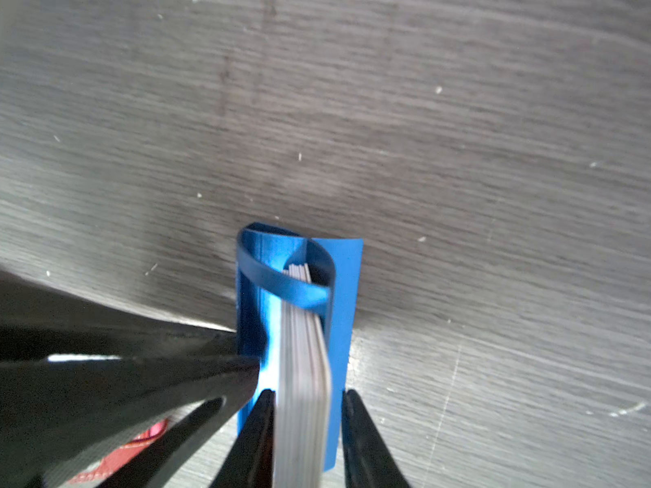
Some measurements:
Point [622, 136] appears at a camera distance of 8.8 centimeters.
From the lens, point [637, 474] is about 11.5 centimeters away.
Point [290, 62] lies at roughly 9.5 centimeters from the camera.
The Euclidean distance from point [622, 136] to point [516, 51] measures 4.1 centimeters.
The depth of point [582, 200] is 9.4 centimeters.
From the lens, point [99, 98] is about 10.8 centimeters away.
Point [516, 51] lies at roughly 8.6 centimeters from the camera.
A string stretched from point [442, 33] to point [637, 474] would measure 17.6 centimeters.
